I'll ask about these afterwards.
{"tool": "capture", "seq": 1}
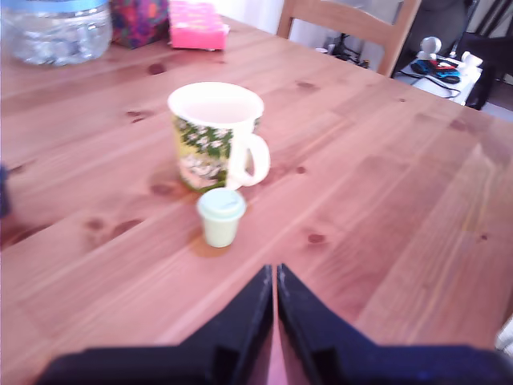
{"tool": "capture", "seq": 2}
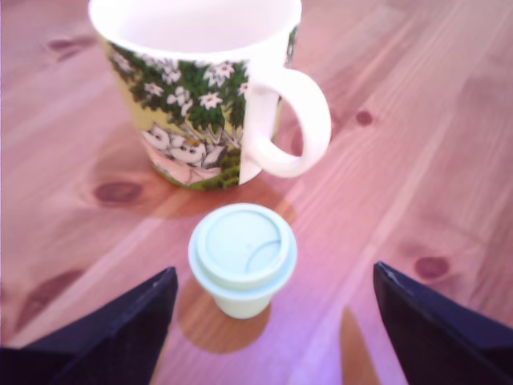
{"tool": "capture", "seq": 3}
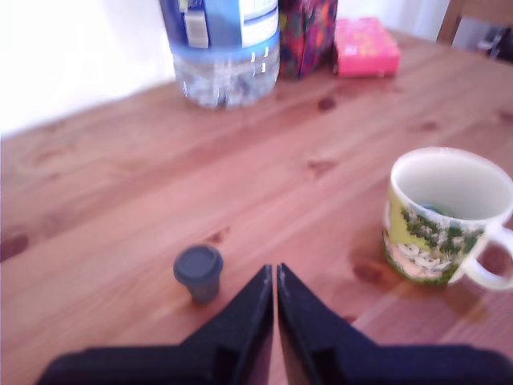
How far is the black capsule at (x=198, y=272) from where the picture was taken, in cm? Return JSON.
{"result_cm": 25.7}
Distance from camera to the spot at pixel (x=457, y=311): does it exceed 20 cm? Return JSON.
{"result": true}
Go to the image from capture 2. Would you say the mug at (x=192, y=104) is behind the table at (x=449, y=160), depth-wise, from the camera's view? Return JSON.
{"result": false}
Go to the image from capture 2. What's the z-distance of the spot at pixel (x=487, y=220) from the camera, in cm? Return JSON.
{"result_cm": 17.9}
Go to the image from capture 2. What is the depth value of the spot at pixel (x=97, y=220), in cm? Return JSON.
{"result_cm": 17.0}
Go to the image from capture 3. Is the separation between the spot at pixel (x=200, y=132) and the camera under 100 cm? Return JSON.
{"result": true}
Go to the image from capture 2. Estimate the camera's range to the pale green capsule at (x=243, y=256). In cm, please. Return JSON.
{"result_cm": 11.5}
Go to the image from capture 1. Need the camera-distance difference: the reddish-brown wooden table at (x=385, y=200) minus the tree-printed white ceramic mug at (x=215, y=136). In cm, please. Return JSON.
{"result_cm": 7.2}
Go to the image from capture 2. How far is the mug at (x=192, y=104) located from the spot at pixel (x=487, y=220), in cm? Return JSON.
{"result_cm": 15.2}
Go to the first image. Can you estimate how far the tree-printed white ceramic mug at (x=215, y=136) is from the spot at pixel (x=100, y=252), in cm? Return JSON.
{"result_cm": 12.8}
